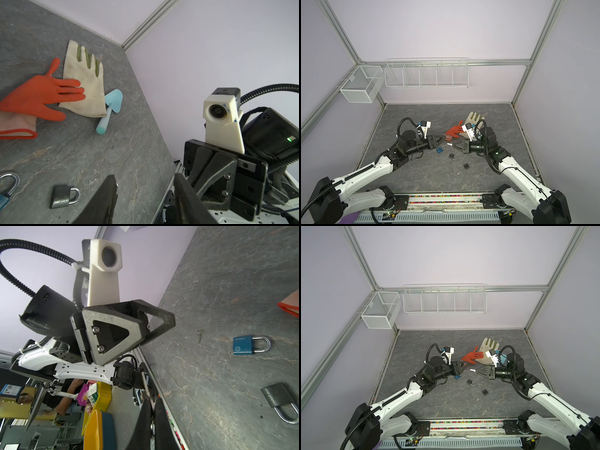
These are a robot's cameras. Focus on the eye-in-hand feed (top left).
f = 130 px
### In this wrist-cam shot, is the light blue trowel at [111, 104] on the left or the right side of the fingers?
left

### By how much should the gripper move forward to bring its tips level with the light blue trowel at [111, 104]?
34.5 cm

